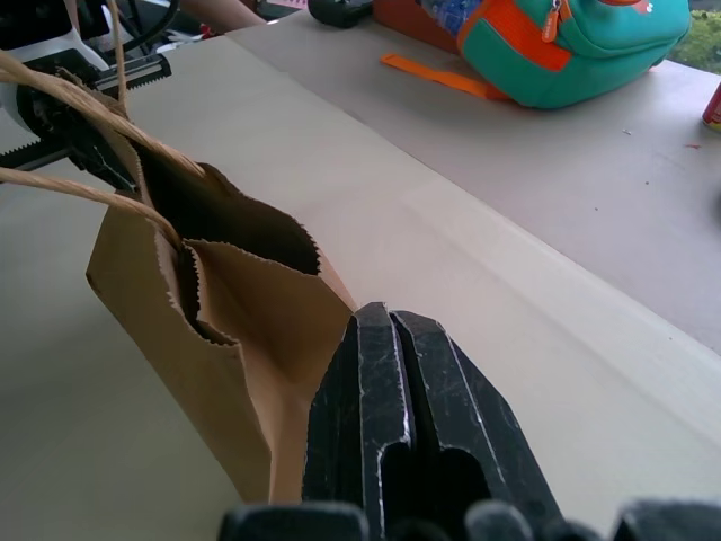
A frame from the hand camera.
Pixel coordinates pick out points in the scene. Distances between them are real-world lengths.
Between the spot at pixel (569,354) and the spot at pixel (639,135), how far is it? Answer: 0.254 m.
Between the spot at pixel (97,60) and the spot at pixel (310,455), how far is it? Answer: 0.262 m.
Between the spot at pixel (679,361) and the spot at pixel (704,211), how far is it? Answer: 0.146 m.
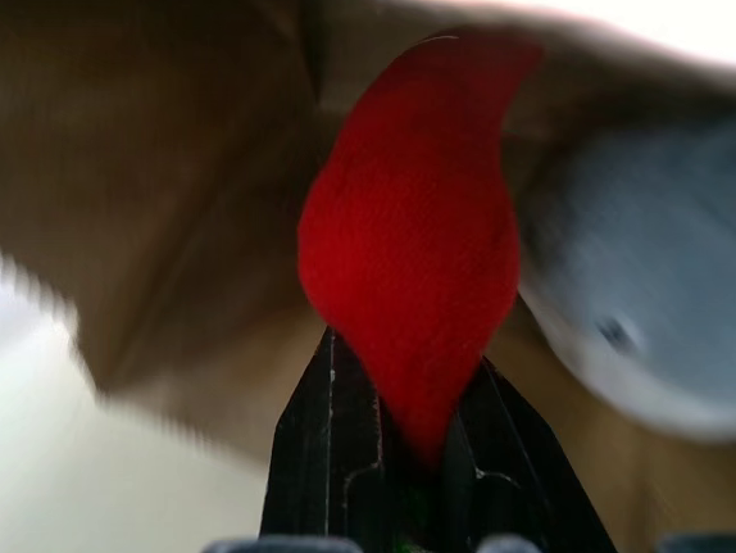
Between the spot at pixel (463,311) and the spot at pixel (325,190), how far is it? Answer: 0.027 m.
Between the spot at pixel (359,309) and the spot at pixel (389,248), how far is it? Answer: 0.009 m.
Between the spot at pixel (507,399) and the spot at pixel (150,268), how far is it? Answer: 0.095 m.
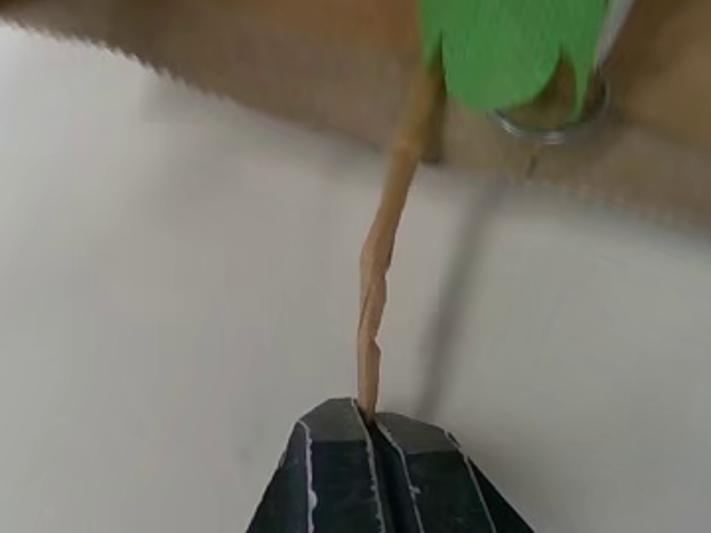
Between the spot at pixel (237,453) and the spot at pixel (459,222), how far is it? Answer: 0.050 m.
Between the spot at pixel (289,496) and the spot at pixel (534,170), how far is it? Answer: 0.067 m.
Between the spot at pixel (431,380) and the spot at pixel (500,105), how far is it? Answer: 0.039 m.
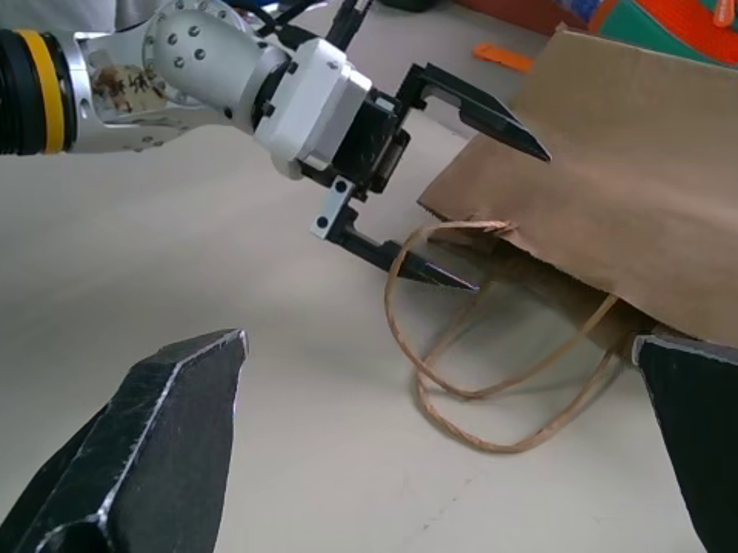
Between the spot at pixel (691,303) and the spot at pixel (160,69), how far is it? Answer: 0.284 m.
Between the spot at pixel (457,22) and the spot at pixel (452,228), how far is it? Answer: 0.409 m.
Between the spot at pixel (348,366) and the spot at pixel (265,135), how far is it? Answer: 0.122 m.
